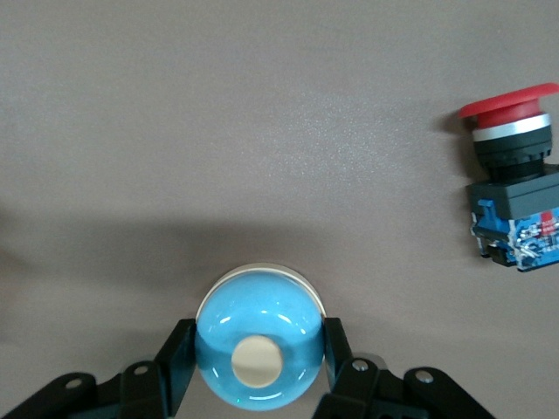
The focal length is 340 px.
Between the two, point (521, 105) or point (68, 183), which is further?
point (68, 183)

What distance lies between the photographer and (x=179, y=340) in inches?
5.31

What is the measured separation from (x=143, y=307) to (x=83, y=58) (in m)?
0.124

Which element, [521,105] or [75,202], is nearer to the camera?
[521,105]

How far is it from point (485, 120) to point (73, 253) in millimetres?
203

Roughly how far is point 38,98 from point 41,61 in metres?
0.017

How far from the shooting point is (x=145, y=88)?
161 mm

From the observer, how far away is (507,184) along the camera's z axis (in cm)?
14.6

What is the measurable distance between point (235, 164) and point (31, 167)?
0.324 feet

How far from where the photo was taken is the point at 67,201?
16.5cm

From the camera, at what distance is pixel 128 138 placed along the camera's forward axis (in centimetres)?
16.3

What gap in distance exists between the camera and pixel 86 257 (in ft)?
0.548

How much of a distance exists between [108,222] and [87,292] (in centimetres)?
3.8

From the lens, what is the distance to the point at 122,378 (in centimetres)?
10.9

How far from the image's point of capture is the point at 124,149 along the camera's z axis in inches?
6.44

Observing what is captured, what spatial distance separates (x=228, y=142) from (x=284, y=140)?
2.7 cm

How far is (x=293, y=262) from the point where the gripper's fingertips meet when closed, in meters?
0.038

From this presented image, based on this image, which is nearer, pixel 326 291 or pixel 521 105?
pixel 521 105

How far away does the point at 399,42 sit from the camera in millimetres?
165

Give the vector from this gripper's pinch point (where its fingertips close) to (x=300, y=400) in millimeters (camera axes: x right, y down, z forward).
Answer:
(21, 39, 11)

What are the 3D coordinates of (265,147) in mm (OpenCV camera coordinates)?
(-8, -31, 166)

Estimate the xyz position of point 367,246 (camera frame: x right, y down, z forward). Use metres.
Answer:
(0.043, 0.018, 0.171)

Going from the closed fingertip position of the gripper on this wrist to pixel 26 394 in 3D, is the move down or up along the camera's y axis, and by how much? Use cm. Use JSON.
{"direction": "down", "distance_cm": 3.4}

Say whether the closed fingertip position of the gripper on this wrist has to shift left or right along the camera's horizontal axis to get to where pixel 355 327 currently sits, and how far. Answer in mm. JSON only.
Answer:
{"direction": "right", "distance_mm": 49}

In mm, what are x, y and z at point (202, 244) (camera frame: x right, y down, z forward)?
(-39, 17, 168)
